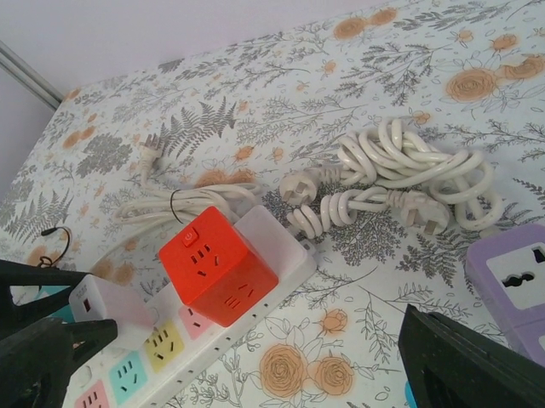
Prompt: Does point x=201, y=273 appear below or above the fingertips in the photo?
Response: above

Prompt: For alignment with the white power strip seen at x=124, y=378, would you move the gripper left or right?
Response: left

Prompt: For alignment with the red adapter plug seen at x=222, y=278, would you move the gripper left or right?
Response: left

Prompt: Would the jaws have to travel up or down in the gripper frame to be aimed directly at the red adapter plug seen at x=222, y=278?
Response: down

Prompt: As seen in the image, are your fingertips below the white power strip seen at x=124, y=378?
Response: no

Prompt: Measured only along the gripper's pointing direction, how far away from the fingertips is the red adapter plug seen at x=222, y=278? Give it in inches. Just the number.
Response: 5.2

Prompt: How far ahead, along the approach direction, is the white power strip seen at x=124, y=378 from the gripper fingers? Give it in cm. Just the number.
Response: 14.5

